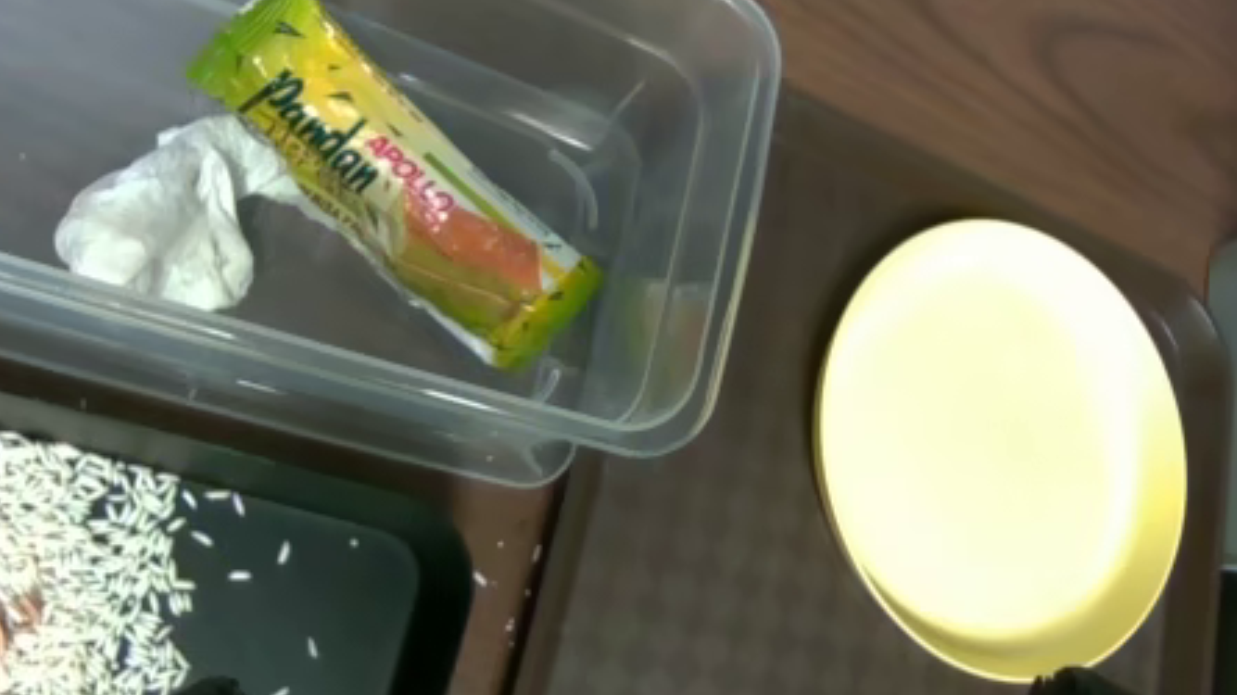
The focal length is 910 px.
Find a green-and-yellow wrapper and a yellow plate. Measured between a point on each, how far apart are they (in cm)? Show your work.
Green-and-yellow wrapper: pixel (454, 243), depth ≈ 29.6 cm
Yellow plate: pixel (999, 415), depth ≈ 38.7 cm
Gap in the image plane ≈ 22.3 cm
Depth gap = 38.7 - 29.6 = 9.1 cm
Total distance = √(gap in the image plane² + depth gap²) = √(22.3² + 9.1²) = 24.1 cm
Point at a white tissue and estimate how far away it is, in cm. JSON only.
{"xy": [145, 232], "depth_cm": 24.4}
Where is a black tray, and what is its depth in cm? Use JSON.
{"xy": [368, 593], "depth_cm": 28.7}
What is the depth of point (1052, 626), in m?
0.371
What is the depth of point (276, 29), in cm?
26.1
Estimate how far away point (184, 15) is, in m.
0.294
